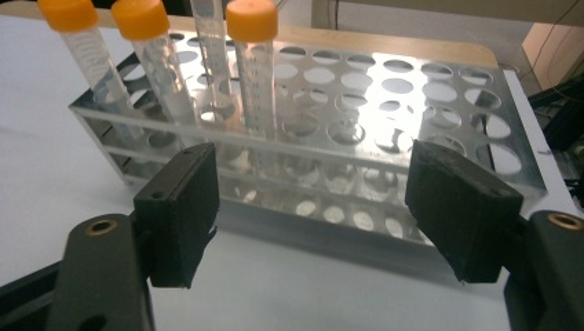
how far away is the spot at x=90, y=184 from the camera in this shot
In millimeters, please. Roughly is fine. Answer in JSON.
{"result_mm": 226}
The spot at x=444, y=119 is how far from the camera? In millimeters, please. Roughly is fine. Answer in JSON.
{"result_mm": 156}
Of the spot at x=375, y=208 and the spot at x=386, y=68, which one is farther from the camera? Answer in JSON.
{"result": "spot at x=386, y=68"}
Find the distance between the spot at x=379, y=61 and the camera. In millimeters, please. Roughly is fine. Answer in JSON.
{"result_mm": 198}
Tell me the distance from the viewpoint to the spot at x=446, y=75. In millimeters, please. Roughly is fine. Answer in JSON.
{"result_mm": 187}
